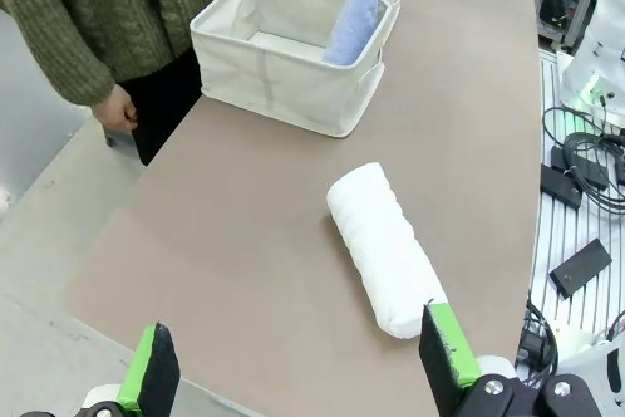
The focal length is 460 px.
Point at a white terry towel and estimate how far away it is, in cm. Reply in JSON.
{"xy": [399, 279], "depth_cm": 49.1}
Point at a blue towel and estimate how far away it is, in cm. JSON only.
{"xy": [358, 18], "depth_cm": 65.8}
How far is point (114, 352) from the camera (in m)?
1.403
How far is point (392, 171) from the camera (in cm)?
66.6
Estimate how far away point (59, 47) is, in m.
0.648
